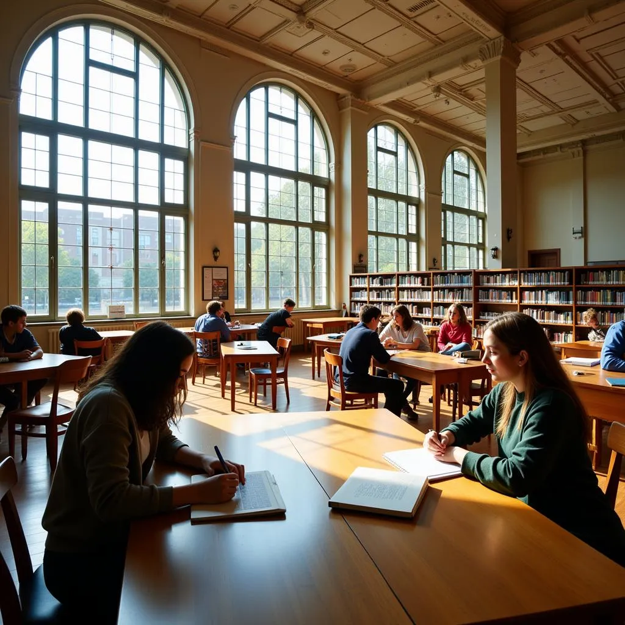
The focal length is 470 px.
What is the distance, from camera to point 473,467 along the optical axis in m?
1.55

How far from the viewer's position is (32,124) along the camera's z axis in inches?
274

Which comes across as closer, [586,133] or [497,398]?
[497,398]

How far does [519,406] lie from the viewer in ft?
5.47

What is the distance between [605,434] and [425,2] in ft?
22.8

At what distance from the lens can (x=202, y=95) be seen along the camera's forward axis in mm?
8578

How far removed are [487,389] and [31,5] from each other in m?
7.89

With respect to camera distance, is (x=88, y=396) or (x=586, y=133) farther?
(x=586, y=133)

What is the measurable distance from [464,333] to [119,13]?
7.19m

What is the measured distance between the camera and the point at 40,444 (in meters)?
4.18

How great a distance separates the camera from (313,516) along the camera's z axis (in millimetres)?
1319

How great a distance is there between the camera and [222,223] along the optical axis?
8.89m

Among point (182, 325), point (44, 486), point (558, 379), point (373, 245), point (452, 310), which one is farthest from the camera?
point (373, 245)

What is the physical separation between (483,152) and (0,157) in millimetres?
12746

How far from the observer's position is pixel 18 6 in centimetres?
656

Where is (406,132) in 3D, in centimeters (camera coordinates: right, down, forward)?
(241, -463, 1220)

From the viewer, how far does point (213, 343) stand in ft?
21.7

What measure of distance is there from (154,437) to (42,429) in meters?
3.69

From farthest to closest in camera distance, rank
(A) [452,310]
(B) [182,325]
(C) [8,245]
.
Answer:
(B) [182,325]
(C) [8,245]
(A) [452,310]

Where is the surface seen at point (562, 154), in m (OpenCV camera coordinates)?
(7.29, -4.60, 13.80)

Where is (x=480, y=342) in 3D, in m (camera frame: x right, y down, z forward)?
(2.40, 0.43, 6.79)

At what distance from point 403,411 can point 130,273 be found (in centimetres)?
526

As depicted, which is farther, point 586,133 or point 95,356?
point 586,133
